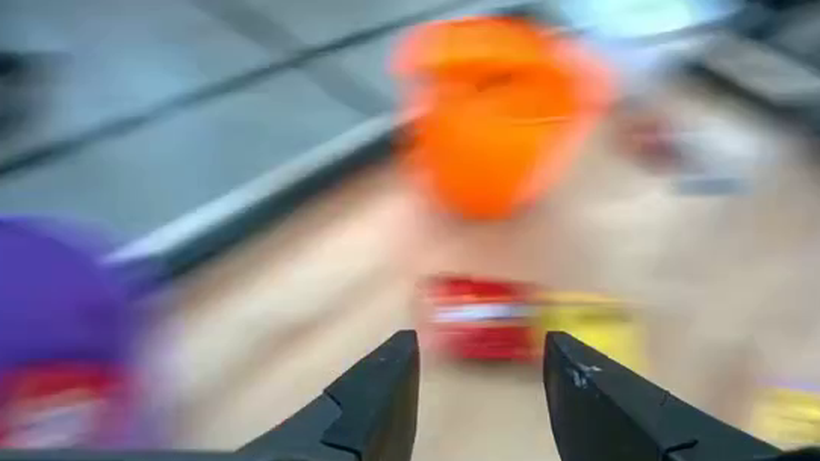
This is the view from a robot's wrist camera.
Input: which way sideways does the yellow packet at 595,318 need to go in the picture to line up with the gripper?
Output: left
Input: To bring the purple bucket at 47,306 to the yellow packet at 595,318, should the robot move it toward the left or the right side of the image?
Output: right
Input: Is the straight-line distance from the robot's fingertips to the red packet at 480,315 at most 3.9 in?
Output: no
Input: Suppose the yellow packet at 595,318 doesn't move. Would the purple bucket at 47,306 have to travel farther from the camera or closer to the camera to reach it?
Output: farther
